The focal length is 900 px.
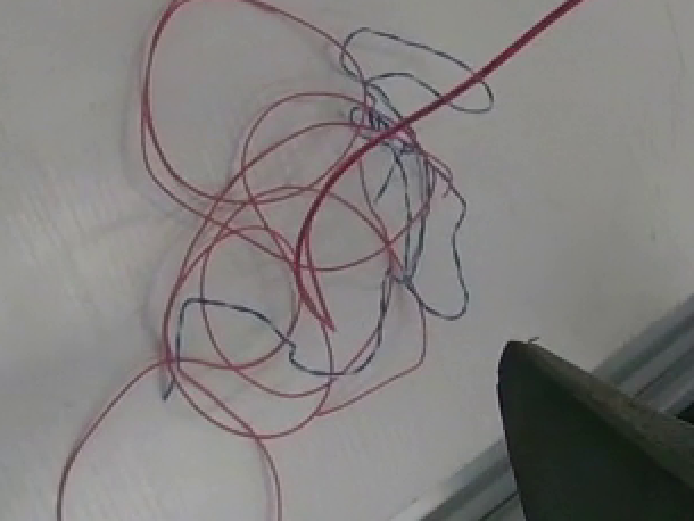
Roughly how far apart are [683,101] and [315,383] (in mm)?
286

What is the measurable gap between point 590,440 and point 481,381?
29.2cm

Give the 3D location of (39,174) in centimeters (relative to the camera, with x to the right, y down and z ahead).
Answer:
(-10.3, -2.9, 29.1)

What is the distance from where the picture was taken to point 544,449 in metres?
0.131

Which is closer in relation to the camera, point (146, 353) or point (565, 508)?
point (565, 508)

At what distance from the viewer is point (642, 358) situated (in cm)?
47.1

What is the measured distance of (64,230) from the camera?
29.4 centimetres

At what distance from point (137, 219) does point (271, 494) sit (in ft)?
0.377

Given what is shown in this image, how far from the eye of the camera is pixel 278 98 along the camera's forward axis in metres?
0.351

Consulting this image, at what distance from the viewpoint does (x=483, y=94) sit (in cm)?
41.8

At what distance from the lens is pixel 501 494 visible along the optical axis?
0.408 meters

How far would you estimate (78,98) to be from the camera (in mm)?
301

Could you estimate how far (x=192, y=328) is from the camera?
0.320 metres

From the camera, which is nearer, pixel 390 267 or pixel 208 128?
pixel 208 128

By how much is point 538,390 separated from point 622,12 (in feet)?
1.300

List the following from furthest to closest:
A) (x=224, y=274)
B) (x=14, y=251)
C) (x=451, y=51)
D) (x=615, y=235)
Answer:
(x=615, y=235)
(x=451, y=51)
(x=224, y=274)
(x=14, y=251)

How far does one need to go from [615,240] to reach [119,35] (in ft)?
0.898

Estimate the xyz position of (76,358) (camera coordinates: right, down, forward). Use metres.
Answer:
(-0.091, 0.033, 0.294)

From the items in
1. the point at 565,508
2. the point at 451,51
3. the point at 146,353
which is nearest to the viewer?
the point at 565,508

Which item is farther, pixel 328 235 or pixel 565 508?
pixel 328 235

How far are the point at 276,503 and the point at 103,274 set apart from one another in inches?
4.31

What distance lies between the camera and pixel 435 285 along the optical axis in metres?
0.392

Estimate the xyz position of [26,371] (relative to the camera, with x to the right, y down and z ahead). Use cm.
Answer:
(-10.5, 3.7, 28.3)
